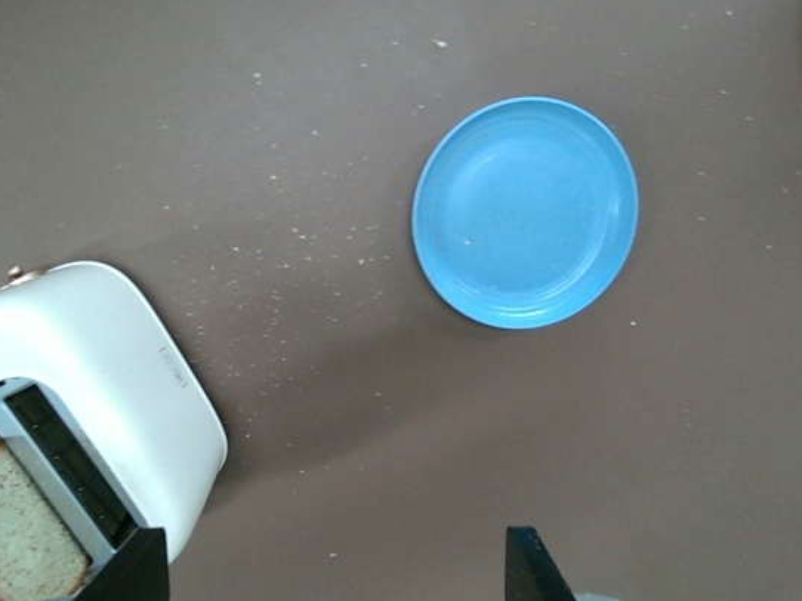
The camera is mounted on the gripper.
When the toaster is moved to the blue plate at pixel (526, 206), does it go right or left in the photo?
Right.

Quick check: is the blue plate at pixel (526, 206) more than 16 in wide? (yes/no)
No.

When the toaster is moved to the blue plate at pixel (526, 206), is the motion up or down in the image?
Up.

